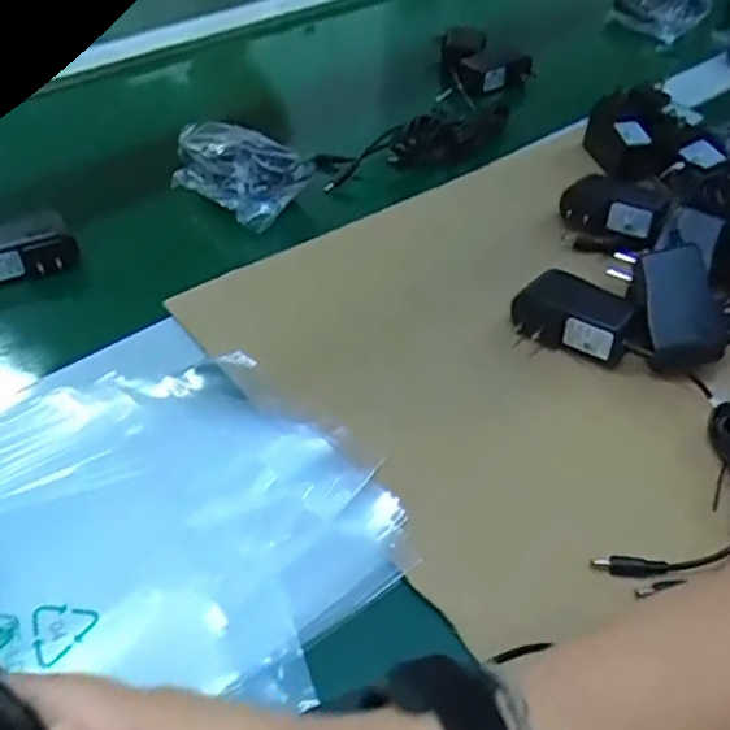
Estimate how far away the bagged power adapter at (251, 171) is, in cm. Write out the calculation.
Edges: (178, 135), (294, 198)
Physical size ≈ 10.9 cm
Apparent size = √((294 − 178)² + (198 − 135)²) = 132 px
Focal length ≈ 750 px
Depth = focal length × physical size ÷ apparent size = 750 × 10.9 ÷ 132 = 61.9 cm
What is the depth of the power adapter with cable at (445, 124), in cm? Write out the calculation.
Edges: (452, 26), (326, 193)
Physical size ≈ 20.5 cm
Apparent size = √((452 − 326)² + (193 − 26)²) = 209 px
Depth = focal length × physical size ÷ apparent size = 750 × 20.5 ÷ 209 = 73.6 cm
